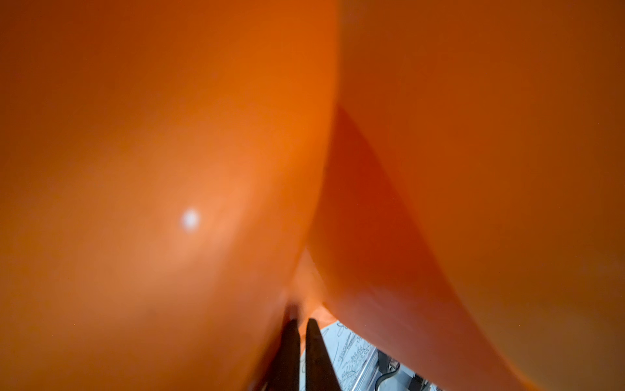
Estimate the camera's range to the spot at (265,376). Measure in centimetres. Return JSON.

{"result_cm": 8.2}

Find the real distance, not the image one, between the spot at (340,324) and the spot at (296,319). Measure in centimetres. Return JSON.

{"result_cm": 5.8}

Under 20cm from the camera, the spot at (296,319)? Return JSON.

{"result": true}

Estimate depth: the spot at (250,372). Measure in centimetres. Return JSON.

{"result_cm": 7.8}

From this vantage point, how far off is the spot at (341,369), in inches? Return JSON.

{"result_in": 6.4}

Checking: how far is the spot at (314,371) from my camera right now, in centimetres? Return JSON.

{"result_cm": 6.6}

